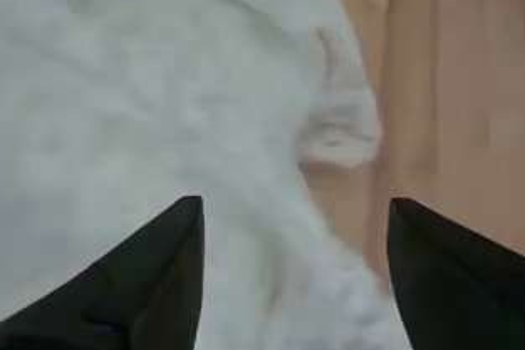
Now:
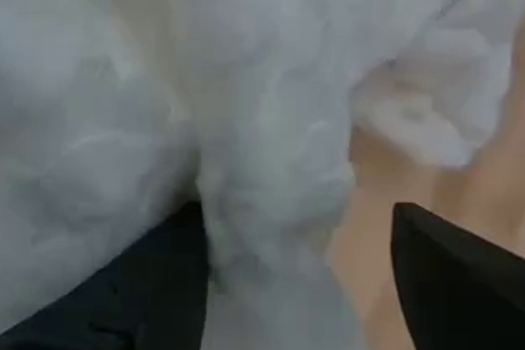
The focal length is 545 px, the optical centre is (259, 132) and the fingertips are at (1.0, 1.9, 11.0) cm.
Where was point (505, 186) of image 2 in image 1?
[417, 144]
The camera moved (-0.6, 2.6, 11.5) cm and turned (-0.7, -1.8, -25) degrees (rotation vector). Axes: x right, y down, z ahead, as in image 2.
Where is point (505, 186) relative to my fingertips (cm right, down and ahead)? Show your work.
Match in image 1: (417, 144)
Lens distortion: small
Without the rotation = (417, 144) rotated by (0.7, 1.8, 25) degrees = (416, 208)
Disparity in x = 416 − 505 = -89 px
Pixels from centre = 416 − 259 = 157 px
Depth = (focal length × move right − pixels from centre × move ahead) ÷ disparity = (545 × (-0.6) − 157 × 11.5) ÷ (-89) = (-327 − 1805.5) ÷ (-89) = -2132.5 ÷ (-89) = 24.0 cm
Right of the camera = (x − centre x) × depth ÷ focal length = (505 − 259) × 24.0 ÷ 545 = 10.8 cm
Down from the camera = (y − centre y) × depth ÷ focal length = (186 − 132) × 24.0 ÷ 545 = 2.4 cm
From the fingertips = (right, down, depth) − fingertips = (10.8, 2.4, 24.0) − (1.0, 1.9, 11.0) = (9.8, 0.5, 13.0) cm
Between the fingers? no
